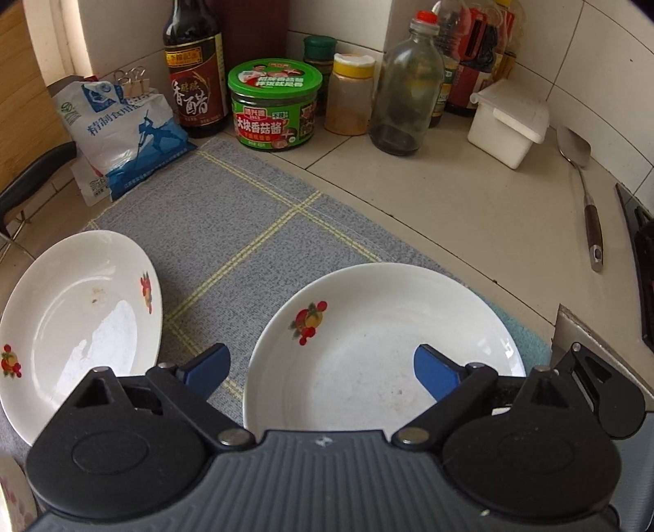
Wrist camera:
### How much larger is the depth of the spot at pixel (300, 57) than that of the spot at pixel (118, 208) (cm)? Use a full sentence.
The depth gap between the spot at pixel (118, 208) and the farther spot at pixel (300, 57) is 9.1cm.

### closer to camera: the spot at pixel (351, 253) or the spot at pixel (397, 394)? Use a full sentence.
From the camera's viewpoint, the closer of the spot at pixel (351, 253) and the spot at pixel (397, 394) is the spot at pixel (397, 394).

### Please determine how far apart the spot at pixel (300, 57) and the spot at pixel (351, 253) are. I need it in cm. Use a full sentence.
The spot at pixel (300, 57) and the spot at pixel (351, 253) sit about 31.3cm from each other.

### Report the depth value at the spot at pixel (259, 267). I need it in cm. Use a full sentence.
Measured from the camera, the spot at pixel (259, 267) is 23.7cm away.

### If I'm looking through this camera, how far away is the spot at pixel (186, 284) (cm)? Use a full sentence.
Measured from the camera, the spot at pixel (186, 284) is 22.3cm away.

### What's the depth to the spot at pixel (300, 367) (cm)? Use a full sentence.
The depth of the spot at pixel (300, 367) is 18.8cm.

